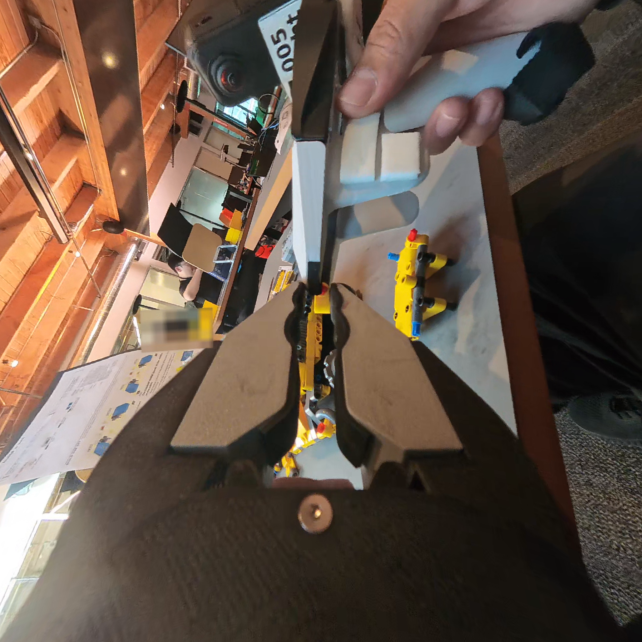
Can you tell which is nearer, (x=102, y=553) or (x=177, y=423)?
(x=102, y=553)

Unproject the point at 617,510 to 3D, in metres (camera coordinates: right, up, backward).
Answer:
(0.577, -0.367, -0.574)

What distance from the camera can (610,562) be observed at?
56.6cm

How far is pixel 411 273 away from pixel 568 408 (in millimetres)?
682

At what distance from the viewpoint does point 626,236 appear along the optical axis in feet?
0.65

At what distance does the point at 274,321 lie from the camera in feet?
0.34

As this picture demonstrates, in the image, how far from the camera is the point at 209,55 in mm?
164

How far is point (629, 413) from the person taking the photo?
0.51 meters

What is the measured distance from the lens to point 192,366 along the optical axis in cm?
8.5

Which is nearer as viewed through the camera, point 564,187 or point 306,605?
point 306,605

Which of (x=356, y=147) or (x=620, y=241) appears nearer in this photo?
(x=356, y=147)

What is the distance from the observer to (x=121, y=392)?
62.9 centimetres

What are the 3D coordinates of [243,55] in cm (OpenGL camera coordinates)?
(-4.6, 16.0, -16.8)

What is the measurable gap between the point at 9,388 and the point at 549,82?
7325mm

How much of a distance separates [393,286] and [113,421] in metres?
0.62

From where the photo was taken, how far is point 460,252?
7.59 inches

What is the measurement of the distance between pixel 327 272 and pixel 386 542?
124 millimetres

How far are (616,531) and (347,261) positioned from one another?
0.74 m

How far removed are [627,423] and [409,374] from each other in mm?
700

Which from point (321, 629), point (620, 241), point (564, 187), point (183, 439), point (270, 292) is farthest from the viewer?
point (270, 292)

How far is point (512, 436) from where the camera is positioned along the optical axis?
68 mm

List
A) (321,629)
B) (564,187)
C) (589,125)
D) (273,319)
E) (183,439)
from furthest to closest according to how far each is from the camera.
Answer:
(589,125) → (564,187) → (273,319) → (183,439) → (321,629)

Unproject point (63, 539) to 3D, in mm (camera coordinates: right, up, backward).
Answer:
(-44, -38, -51)
